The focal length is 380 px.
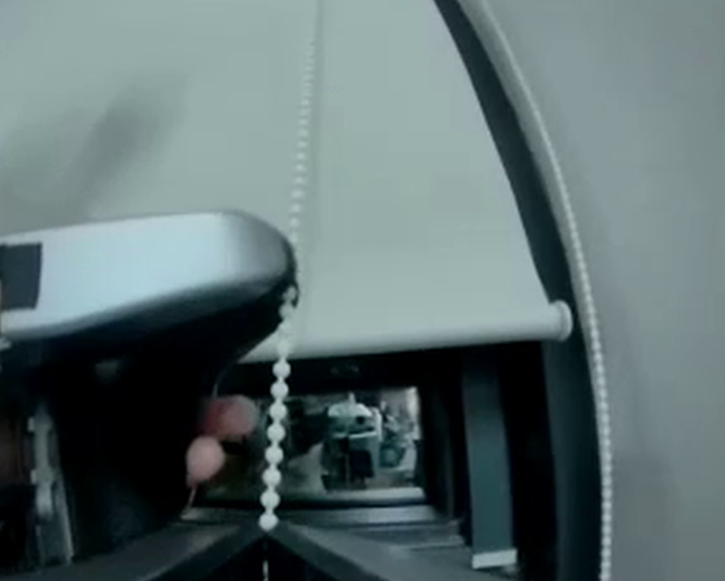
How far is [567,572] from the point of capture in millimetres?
202

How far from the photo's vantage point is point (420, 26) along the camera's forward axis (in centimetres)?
31.5

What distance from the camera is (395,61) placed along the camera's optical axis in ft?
0.976

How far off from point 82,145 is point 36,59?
0.765ft

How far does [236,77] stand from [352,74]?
97 mm

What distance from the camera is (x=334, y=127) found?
287 mm

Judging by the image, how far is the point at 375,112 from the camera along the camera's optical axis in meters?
0.293

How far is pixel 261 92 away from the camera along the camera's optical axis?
0.947 ft

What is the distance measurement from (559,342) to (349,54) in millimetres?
271

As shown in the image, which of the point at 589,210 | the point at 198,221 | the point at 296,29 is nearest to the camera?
the point at 198,221

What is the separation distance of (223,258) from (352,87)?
25.1cm

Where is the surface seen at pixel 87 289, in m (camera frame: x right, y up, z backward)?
(-0.071, 0.002, -0.083)

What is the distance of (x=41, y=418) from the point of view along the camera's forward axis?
0.099 metres

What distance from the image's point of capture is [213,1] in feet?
1.121

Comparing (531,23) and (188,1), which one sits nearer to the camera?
(531,23)

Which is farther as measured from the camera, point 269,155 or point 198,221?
point 269,155

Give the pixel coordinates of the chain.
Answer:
(276, 435)

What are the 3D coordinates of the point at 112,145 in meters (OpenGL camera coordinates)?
(-0.208, 0.133, -0.276)
